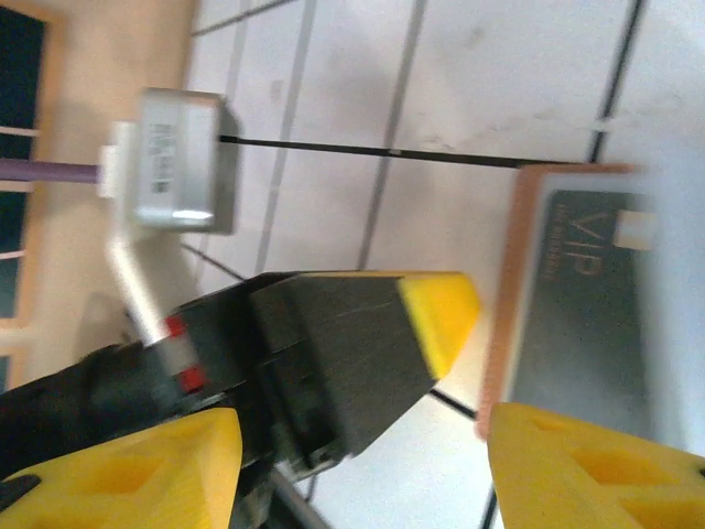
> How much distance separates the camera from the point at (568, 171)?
14.5 cm
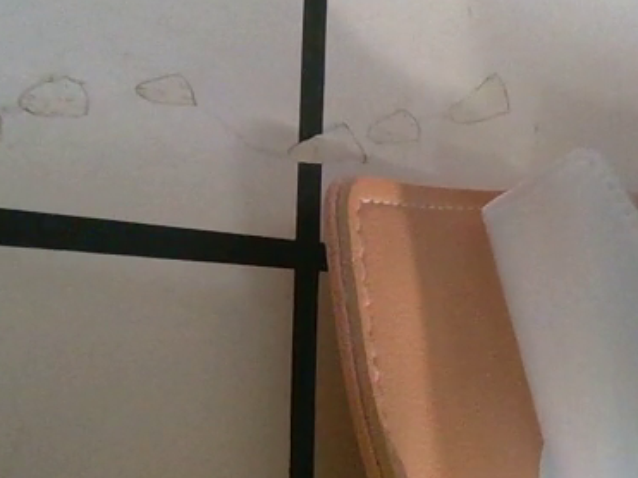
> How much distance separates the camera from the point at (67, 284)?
7.8 cm
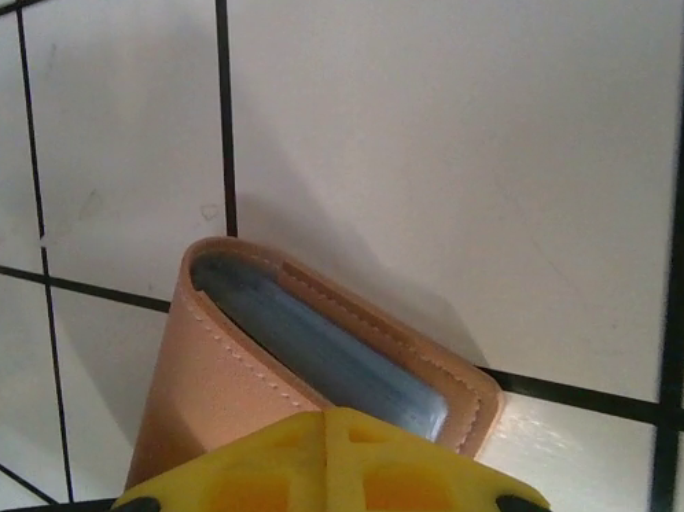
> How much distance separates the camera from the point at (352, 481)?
6.8 cm
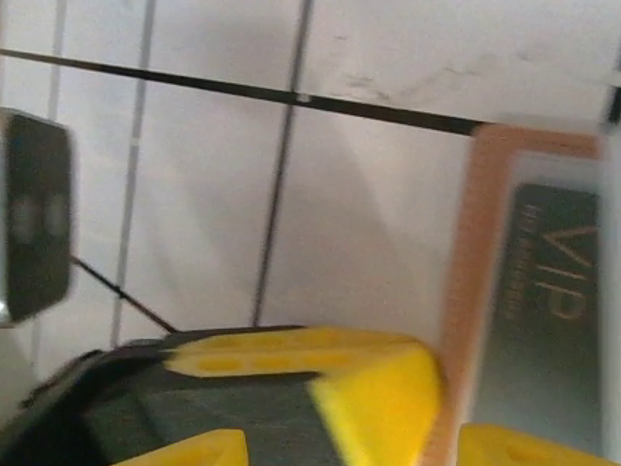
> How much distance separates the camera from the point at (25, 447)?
10.3 cm
